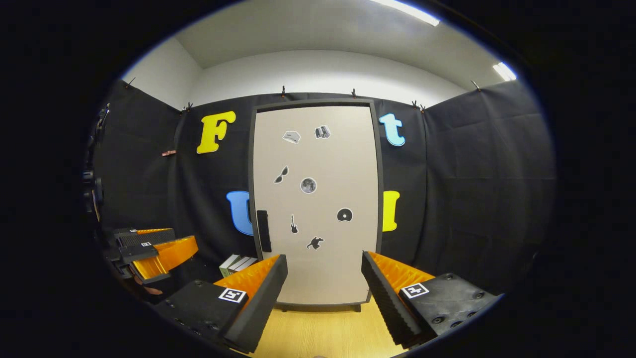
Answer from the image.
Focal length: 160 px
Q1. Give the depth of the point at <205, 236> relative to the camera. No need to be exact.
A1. 81cm

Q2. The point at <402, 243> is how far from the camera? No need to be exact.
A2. 106cm

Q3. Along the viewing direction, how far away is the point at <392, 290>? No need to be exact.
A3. 7cm

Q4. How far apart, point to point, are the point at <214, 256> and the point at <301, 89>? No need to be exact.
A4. 155cm

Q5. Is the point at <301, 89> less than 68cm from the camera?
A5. no

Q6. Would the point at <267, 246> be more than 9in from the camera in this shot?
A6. yes

